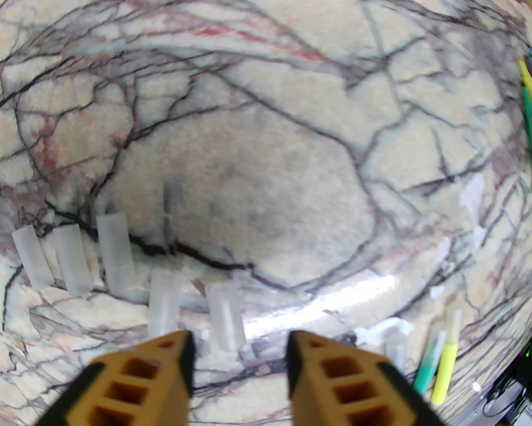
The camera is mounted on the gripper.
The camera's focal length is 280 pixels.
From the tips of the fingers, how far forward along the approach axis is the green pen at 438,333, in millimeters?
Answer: 22 millimeters
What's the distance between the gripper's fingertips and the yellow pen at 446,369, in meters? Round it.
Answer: 0.21 meters
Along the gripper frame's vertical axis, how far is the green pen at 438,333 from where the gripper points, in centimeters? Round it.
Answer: down 8 centimeters
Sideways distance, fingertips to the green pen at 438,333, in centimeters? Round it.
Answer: right 16 centimeters
